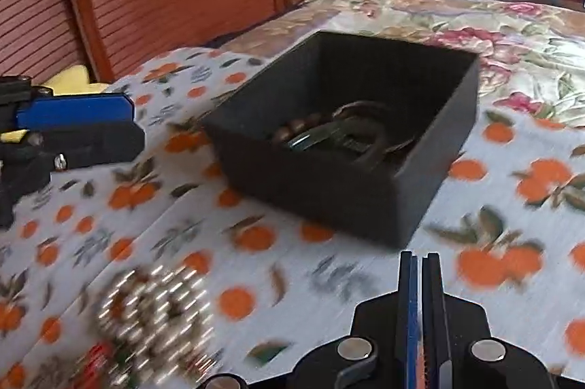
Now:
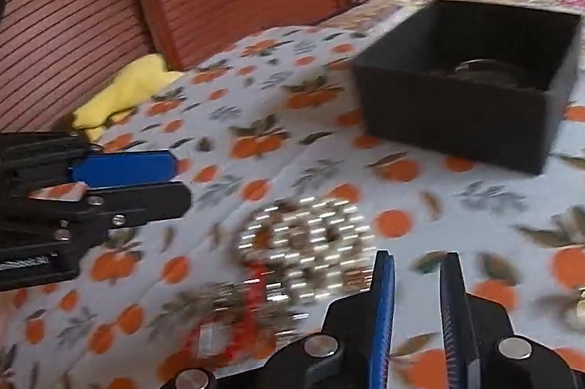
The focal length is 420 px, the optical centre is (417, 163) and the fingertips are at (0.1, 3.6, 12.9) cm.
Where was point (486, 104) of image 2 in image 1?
[332, 180]
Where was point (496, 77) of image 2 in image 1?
[370, 129]
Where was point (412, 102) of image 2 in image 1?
[261, 166]
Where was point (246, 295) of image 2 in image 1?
[98, 370]
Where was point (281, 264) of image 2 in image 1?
[128, 341]
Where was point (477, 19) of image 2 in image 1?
[362, 55]
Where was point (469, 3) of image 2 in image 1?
[356, 36]
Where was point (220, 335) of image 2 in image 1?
out of view
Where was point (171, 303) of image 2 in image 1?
[46, 365]
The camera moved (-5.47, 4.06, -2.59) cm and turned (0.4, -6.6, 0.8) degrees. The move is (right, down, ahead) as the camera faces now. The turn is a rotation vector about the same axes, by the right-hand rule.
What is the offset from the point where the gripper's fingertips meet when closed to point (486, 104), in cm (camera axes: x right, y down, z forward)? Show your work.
In image 1: (332, 180)
Lens distortion: small
Corrected for the turn = (332, 180) rotated by (-0.4, 6.6, -0.8) degrees = (382, 183)
Disparity in x = 382 - 486 = -104 px
Pixels from centre = 382 - 417 = -35 px
Depth = (focal length * move right - pixels from centre * move ahead) / disparity = (420 * (-5.47) - (-35) * (-2.59)) / (-104) = (-2297.4 - 90.65) / (-104) = -2388.05 / (-104) = 23.0 cm
Right of the camera = (x - centre x) * depth / focal length = (486 - 417) * 23.0 / 420 = 3.8 cm
Down from the camera = (y - centre y) * depth / focal length = (104 - 163) * 23.0 / 420 = -3.2 cm
Offset = (right, down, depth) - fingertips = (3.8, -3.2, 23.0) - (0.1, 3.6, 12.9) = (3.7, -6.8, 10.1) cm
Between the fingers? no
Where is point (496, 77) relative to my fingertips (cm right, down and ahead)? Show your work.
In image 1: (370, 129)
Lens distortion: small
Corrected for the turn = (370, 129) rotated by (-0.4, 6.6, -0.8) degrees = (418, 132)
Disparity in x = 418 - 496 = -78 px
Pixels from centre = 418 - 417 = 1 px
Depth = (focal length * move right - pixels from centre * move ahead) / disparity = (420 * (-5.47) - 1 * (-2.59)) / (-78) = (-2297.4 - (-2.59)) / (-78) = -2294.81 / (-78) = 29.4 cm
Right of the camera ~ 5.7 cm
Down from the camera ~ -6.2 cm
Offset = (right, down, depth) - fingertips = (5.7, -6.2, 29.4) - (0.1, 3.6, 12.9) = (5.6, -9.8, 16.5) cm
Between the fingers? no
